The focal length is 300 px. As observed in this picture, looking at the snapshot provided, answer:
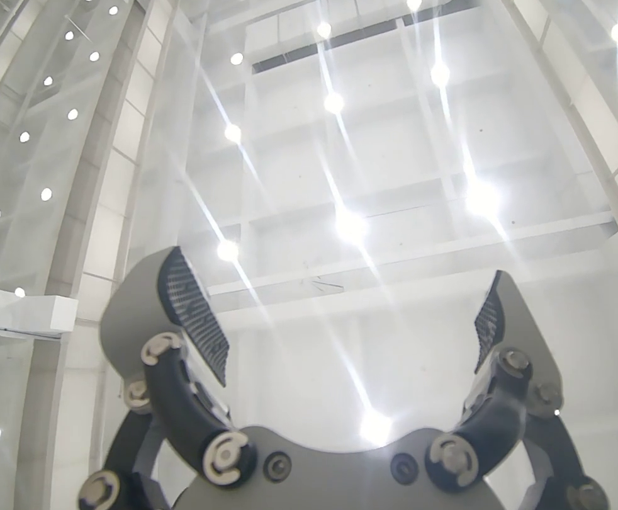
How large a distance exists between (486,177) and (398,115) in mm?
2156

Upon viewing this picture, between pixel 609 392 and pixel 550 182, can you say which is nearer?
pixel 609 392

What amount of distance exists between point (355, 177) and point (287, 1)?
17.649 feet

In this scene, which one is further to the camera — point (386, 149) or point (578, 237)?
point (386, 149)

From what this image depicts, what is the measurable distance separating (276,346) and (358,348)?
1.347m

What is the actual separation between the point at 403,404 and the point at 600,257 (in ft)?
11.663

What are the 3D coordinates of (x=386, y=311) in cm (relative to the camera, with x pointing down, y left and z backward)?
(88.6, -120.0, -458.1)

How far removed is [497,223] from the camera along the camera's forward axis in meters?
4.638

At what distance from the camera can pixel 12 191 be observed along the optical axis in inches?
272.98

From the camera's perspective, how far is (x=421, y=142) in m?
5.514

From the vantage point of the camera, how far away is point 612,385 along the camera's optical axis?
3.370 meters

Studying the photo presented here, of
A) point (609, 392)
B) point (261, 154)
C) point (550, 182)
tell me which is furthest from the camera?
point (261, 154)

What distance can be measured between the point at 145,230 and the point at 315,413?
5.052 m

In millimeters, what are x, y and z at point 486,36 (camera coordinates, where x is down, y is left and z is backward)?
(-4530, -3620, -5664)

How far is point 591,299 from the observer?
3.713 metres

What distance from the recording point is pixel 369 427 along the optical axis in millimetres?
4224

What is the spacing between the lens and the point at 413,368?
168.05 inches

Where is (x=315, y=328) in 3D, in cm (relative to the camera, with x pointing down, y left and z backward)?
(117.7, -11.4, -483.0)

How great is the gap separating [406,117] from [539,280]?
150.79 inches

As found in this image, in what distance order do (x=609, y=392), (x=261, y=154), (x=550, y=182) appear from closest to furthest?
(x=609, y=392) → (x=550, y=182) → (x=261, y=154)

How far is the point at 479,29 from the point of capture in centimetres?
572.9

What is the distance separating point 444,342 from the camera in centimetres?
422.7
